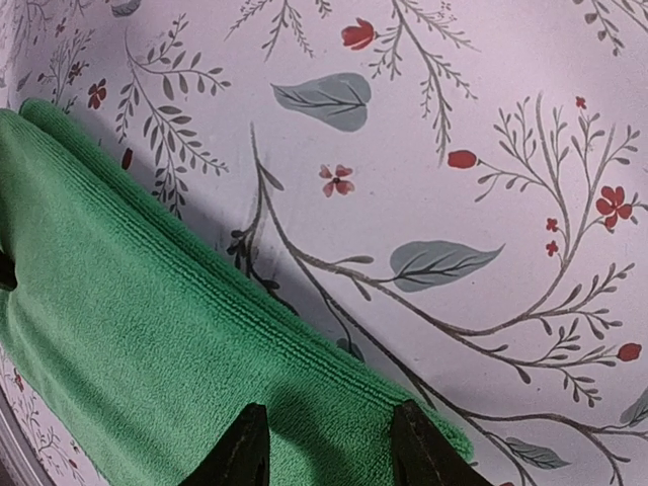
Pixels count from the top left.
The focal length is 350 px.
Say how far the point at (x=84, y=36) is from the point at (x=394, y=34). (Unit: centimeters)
Approximately 17.4 centimeters
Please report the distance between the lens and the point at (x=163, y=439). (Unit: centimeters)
Approximately 11.1 centimeters
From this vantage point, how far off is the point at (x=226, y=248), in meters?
Approximately 0.115 meters
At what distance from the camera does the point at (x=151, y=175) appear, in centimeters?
Approximately 12.4 centimeters
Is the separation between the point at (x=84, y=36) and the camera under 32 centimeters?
Yes
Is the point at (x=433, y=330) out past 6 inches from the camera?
No
